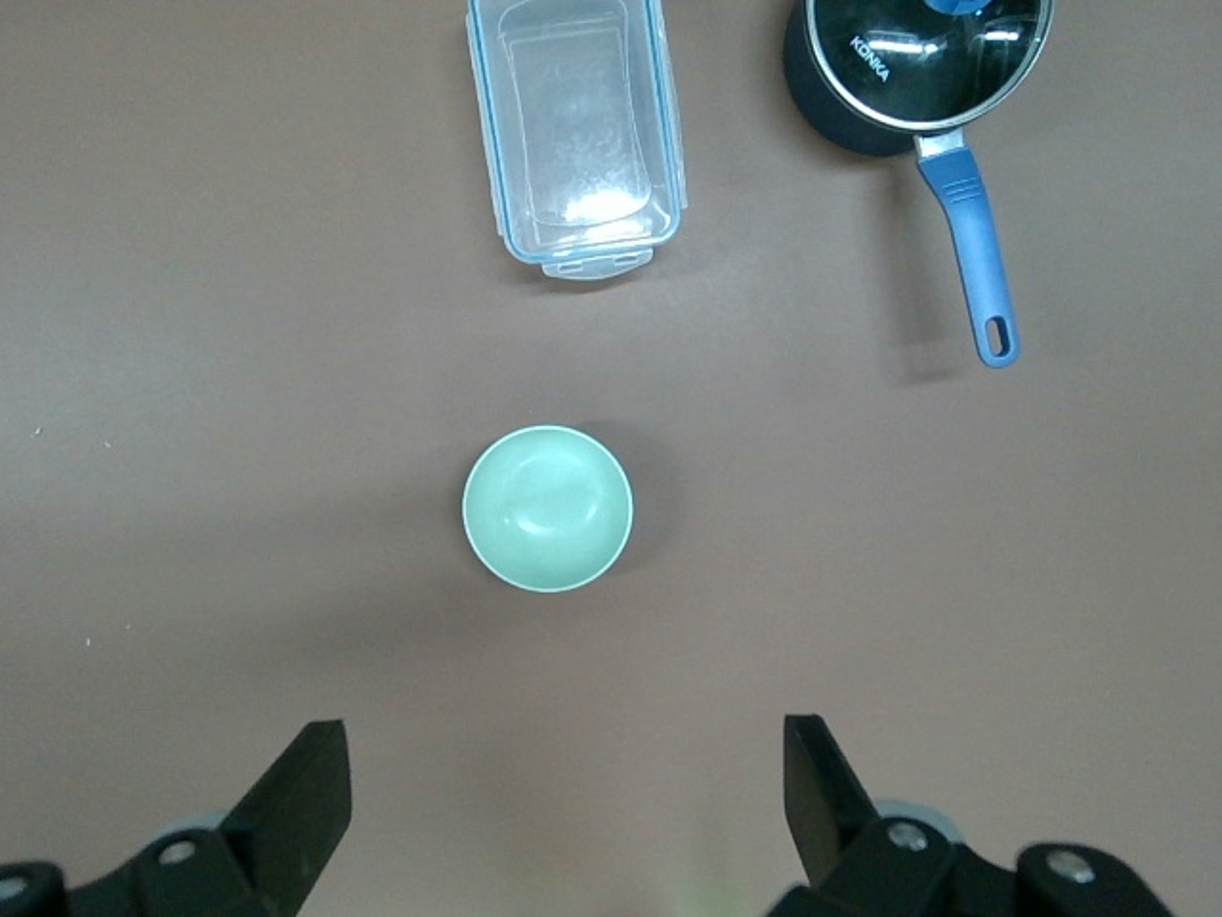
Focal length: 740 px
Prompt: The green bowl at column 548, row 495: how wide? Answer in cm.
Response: Looks like 13.9 centimeters.

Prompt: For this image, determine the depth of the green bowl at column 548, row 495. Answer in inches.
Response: About 24.7 inches from the camera.

